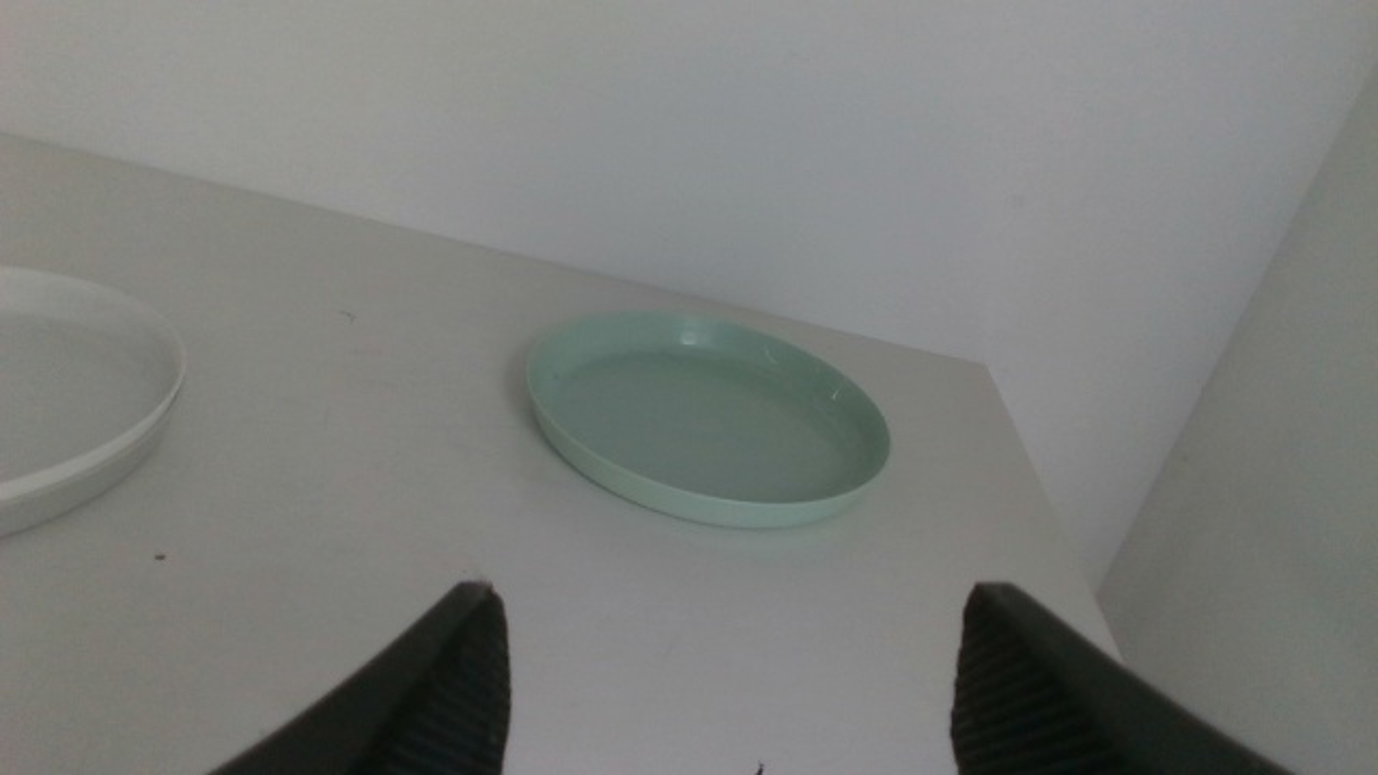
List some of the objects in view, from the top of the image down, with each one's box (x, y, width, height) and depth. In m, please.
- white round tray: [0, 267, 185, 269]; 0.421 m
- green oval tray: [528, 312, 361, 215]; 0.508 m

